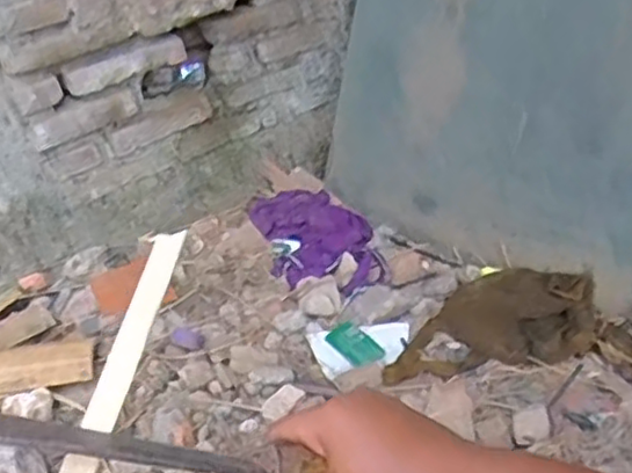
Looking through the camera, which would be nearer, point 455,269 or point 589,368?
point 589,368

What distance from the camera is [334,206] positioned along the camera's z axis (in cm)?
151.9

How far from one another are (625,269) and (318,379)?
49.7 centimetres

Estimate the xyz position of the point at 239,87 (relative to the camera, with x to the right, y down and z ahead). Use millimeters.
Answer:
(-154, -300, 1519)

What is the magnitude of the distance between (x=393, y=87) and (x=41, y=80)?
2.022 ft

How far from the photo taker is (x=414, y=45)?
135.6cm

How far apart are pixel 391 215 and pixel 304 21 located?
440mm

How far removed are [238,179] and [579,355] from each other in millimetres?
768

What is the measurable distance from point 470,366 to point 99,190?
2.444ft

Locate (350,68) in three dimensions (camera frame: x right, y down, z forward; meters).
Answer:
(0.068, -0.328, 1.477)

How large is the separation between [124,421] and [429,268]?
59.4cm

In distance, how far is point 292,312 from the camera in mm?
1264

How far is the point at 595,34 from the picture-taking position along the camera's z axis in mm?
1192

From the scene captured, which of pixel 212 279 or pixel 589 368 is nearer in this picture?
pixel 589 368

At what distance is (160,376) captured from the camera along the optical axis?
1.168 metres

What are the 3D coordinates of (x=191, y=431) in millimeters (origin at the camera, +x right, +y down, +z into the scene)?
(-175, 276, 1060)

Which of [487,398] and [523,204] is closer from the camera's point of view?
[487,398]

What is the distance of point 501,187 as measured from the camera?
4.162 feet

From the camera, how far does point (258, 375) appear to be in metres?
1.129

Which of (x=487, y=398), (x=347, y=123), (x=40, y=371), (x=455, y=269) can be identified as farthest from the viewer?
(x=347, y=123)

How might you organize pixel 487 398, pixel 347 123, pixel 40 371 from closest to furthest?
1. pixel 487 398
2. pixel 40 371
3. pixel 347 123

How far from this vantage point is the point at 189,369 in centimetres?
116.2

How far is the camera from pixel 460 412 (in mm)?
1053
